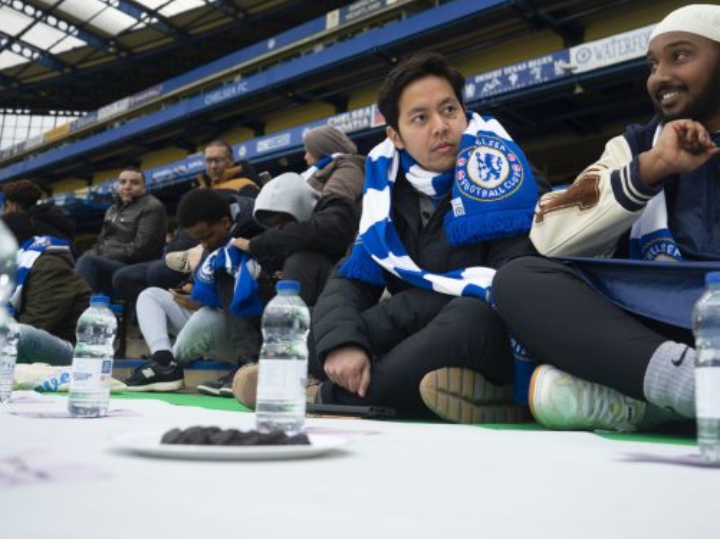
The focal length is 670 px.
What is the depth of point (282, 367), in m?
1.082
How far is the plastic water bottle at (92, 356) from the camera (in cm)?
141.7
